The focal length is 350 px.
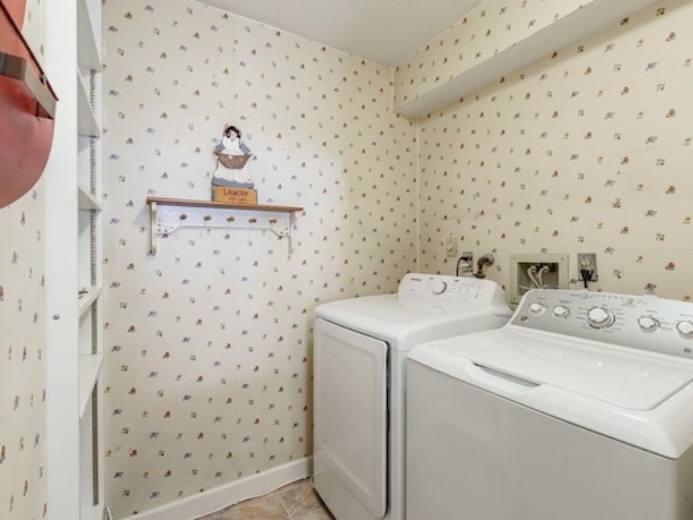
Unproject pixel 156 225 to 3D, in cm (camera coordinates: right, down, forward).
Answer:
(-87, -16, 164)

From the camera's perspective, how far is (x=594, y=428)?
28.3 inches

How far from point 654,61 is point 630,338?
3.52ft

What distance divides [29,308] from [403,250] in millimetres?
1974

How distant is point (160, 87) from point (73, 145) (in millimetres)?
952

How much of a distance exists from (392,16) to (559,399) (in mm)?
1902

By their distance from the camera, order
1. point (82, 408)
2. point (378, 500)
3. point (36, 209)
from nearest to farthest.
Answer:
point (36, 209)
point (82, 408)
point (378, 500)

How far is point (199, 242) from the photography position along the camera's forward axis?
1761mm

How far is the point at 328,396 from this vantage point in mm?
1719

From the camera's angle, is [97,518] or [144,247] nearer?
[97,518]

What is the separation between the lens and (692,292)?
122cm

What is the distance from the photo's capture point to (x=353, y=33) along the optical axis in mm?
1959

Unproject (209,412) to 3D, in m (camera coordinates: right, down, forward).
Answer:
(-0.69, 0.77, 1.80)

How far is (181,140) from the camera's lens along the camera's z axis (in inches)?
67.4

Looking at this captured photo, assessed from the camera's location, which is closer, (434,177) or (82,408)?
(82,408)

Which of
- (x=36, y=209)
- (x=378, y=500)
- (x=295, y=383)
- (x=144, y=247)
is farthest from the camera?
(x=295, y=383)

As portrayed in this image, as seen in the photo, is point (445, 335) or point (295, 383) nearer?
point (445, 335)

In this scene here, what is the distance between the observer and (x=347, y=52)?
85.0 inches

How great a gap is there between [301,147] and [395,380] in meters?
1.39

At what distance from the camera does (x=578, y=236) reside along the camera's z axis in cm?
154

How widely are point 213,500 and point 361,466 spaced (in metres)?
0.87

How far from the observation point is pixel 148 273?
1659mm

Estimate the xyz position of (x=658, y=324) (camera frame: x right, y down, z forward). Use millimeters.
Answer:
(952, 195, 1041)
